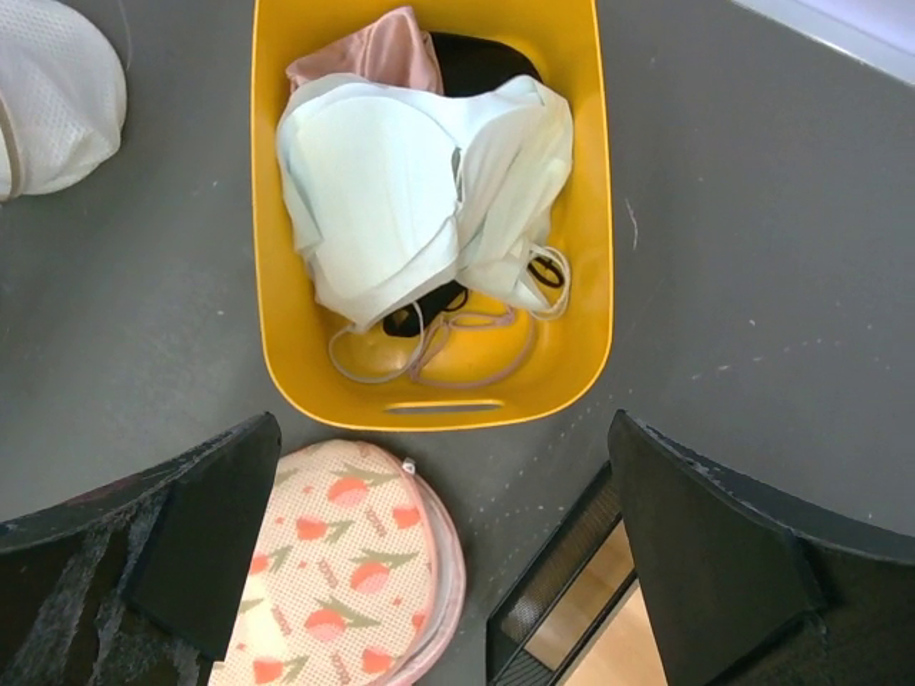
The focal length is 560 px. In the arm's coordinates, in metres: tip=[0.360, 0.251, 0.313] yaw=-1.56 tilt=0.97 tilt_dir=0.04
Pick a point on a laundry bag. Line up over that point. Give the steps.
Laundry bag: at (353, 589)
Going straight down, the gripper lands at: (457, 411)
Offset right in the image ≈ -0.074 m
Offset up in the image ≈ -0.130 m
Image right, in the arm's axes = (cos(yaw), sin(yaw)) = (cos(-1.56), sin(-1.56)) = (0.011, -1.000)
Image up, in the arm's axes = (-sin(yaw), cos(yaw)) = (1.000, 0.011)
Move = offset right × image right + offset up × image up = -0.074 × (0.011, -1.000) + (-0.130) × (1.000, 0.011) = (-0.131, 0.073) m
New position = tip + move = (0.360, 0.251) + (-0.131, 0.073) = (0.229, 0.324) m
Length of the move = √((-0.131)² + 0.073²) = 0.150 m
Lined up before moving (within 0.02 m)? 0.150 ≥ 0.02, so no
